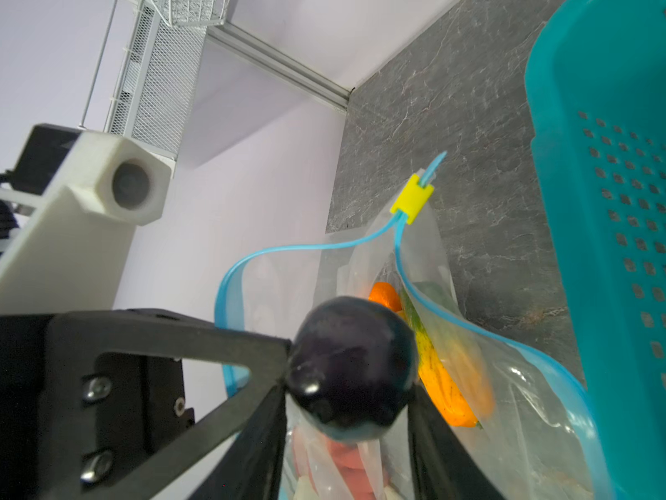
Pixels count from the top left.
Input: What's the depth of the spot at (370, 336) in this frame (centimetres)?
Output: ~8.1 cm
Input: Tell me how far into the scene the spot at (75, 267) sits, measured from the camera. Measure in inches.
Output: ~4.9 in
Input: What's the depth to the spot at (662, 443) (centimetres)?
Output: ~8.8 cm
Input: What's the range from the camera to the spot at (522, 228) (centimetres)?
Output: ~23.6 cm
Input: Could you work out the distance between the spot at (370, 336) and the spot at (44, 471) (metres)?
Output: ~0.106 m
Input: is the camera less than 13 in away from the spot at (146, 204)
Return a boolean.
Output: true
